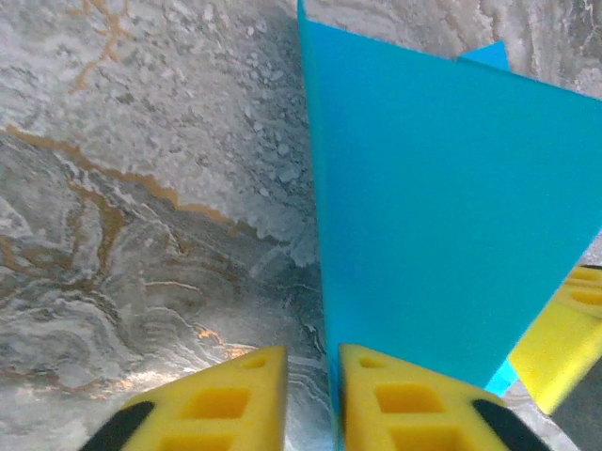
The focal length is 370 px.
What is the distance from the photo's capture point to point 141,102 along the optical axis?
0.086 metres

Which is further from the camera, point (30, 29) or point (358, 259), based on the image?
point (358, 259)

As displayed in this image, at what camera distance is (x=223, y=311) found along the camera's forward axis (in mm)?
107

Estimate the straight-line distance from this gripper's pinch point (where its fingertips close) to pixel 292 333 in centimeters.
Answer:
2.7

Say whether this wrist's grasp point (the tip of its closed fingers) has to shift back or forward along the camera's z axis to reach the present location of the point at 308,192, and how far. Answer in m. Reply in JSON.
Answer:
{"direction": "forward", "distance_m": 0.019}

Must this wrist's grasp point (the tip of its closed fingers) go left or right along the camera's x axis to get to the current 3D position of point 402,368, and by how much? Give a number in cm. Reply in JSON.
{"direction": "right", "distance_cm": 1.8}

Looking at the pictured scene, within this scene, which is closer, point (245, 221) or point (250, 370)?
point (250, 370)

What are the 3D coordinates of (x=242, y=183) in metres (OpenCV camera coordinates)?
(-0.017, -0.012, 0.102)

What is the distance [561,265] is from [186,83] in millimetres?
114

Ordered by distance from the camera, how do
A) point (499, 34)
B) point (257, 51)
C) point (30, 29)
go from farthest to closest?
1. point (499, 34)
2. point (257, 51)
3. point (30, 29)

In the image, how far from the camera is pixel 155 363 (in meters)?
0.100

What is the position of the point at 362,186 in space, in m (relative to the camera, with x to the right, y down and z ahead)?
(0.016, -0.011, 0.106)

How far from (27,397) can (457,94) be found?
0.136m

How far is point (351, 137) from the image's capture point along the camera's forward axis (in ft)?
0.342

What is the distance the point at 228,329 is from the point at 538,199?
96 millimetres

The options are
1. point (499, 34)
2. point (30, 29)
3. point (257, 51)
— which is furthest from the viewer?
point (499, 34)

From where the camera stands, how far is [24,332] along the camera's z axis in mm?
84

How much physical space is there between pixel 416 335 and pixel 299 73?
3.29 inches

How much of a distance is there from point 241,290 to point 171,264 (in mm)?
22

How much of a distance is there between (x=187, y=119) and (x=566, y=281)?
128 millimetres

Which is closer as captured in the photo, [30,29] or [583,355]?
[30,29]

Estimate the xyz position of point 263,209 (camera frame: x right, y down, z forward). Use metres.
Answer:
(-0.012, -0.005, 0.106)

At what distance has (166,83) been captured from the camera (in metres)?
0.088

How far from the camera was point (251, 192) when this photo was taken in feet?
0.340

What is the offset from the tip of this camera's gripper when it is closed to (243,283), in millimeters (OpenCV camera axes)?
(-20, -18, 15)

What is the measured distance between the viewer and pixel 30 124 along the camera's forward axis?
0.254 ft

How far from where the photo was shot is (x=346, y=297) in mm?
110
